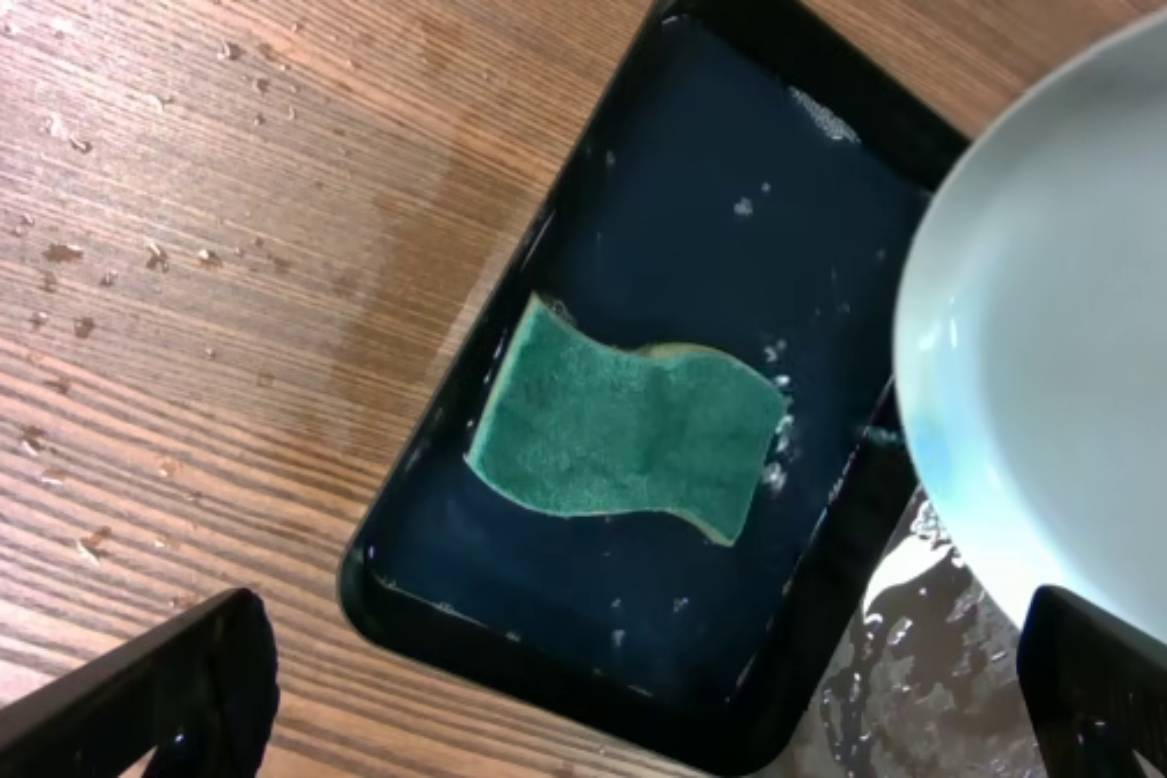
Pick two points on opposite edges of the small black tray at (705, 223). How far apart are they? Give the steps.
Real span ~ 29.9 cm
Edge pixels: (534, 703), (887, 75)
Span in pixels = sqrt((887 - 534)**2 + (703 - 75)**2) = 720 px
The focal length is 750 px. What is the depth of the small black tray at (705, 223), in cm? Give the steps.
Distance from the camera = focal length * real span / span in pixels = 750 * 29.9 / 720 = 31.1 cm
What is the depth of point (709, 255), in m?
0.311
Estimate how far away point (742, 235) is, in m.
0.315
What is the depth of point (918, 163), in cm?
33.2
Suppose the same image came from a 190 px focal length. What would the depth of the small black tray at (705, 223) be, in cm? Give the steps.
Distance from the camera = focal length * real span / span in pixels = 190 * 29.9 / 720 = 7.9 cm
